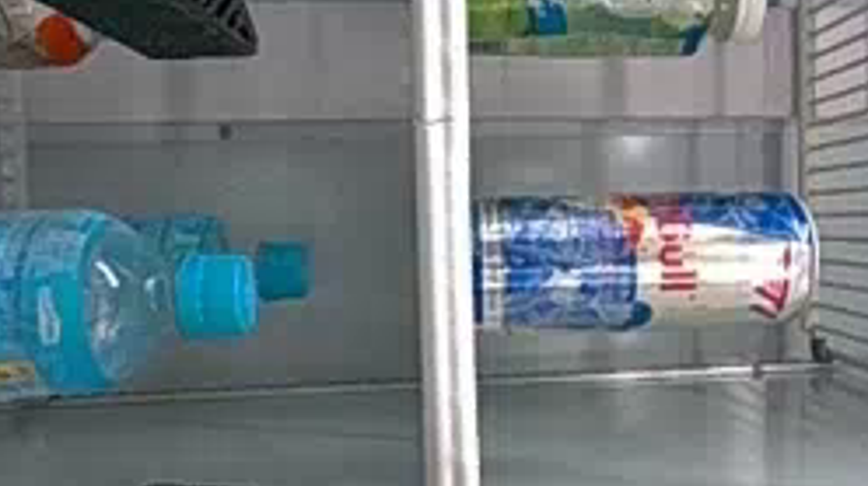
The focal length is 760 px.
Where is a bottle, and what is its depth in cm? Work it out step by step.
Location: (47, 302)
Opposite edges: (78, 211), (78, 393)
Apparent size = 393 − 211 = 182 px
True size ≈ 6.2 cm
Distance = focal length × true size ÷ apparent size = 760 × 6.2 ÷ 182 = 25.9 cm
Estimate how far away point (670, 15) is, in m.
0.405
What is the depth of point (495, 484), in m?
0.322
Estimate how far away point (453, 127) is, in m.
0.220
